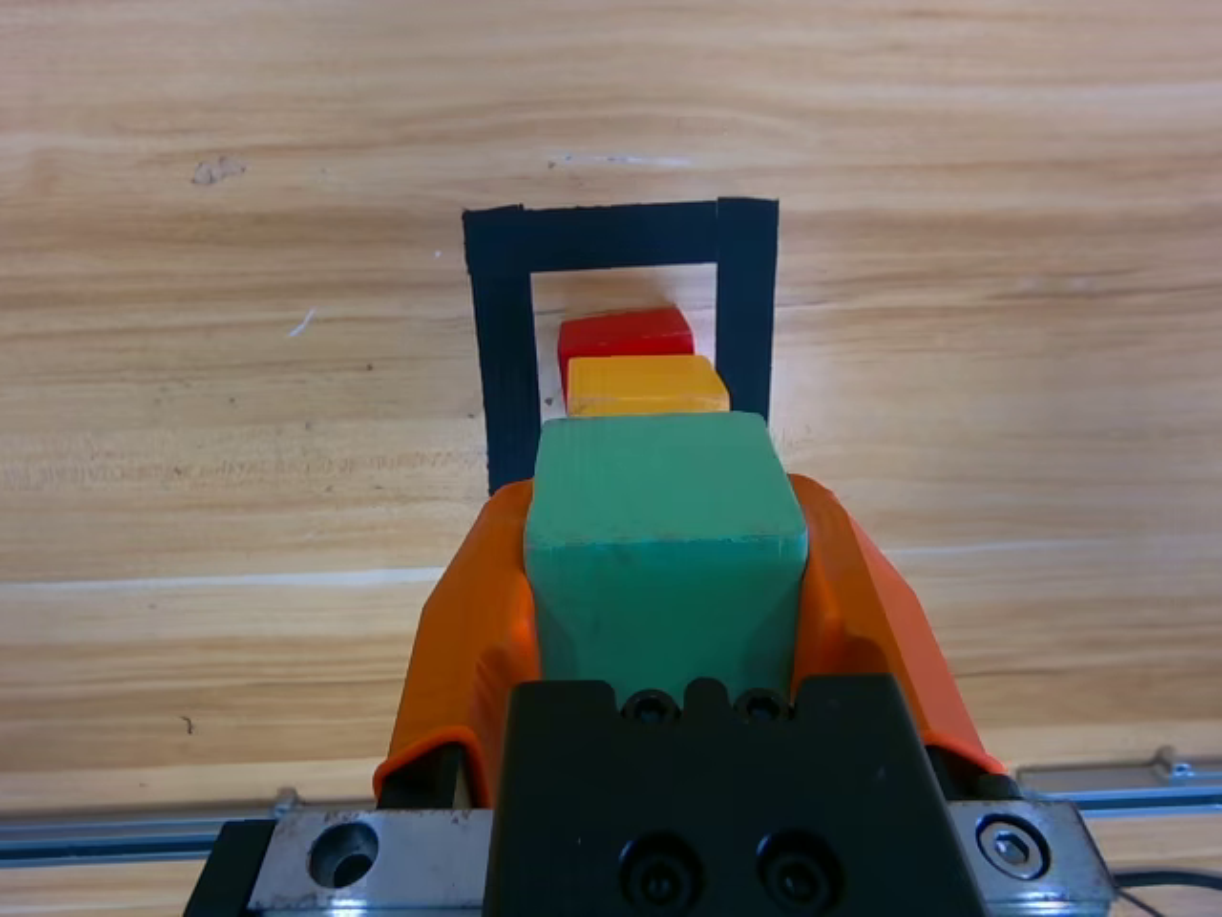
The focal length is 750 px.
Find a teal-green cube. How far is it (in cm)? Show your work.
Position in the image: (663, 524)
Edge pixels: (525, 561), (806, 552)
Span in pixels = √((806 − 525)² + (561 − 552)²) = 281 px
Actual span ≈ 4.1 cm
Distance from the camera = focal length × actual span ÷ span in pixels = 750 × 4.1 ÷ 281 = 10.9 cm
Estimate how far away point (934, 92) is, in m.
0.233
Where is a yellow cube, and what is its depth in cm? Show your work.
Position in the image: (608, 386)
Edge pixels: (569, 387), (721, 382)
Span in pixels = √((721 − 569)² + (387 − 382)²) = 152 px
Actual span ≈ 3.8 cm
Distance from the camera = focal length × actual span ÷ span in pixels = 750 × 3.8 ÷ 152 = 18.8 cm
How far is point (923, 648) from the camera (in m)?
0.098
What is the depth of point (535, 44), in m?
0.227
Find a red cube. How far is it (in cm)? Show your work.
Position in the image: (652, 333)
Edge pixels: (560, 360), (684, 318)
Span in pixels = √((684 − 560)² + (360 − 318)²) = 131 px
Actual span ≈ 4.4 cm
Distance from the camera = focal length × actual span ÷ span in pixels = 750 × 4.4 ÷ 131 = 25.2 cm
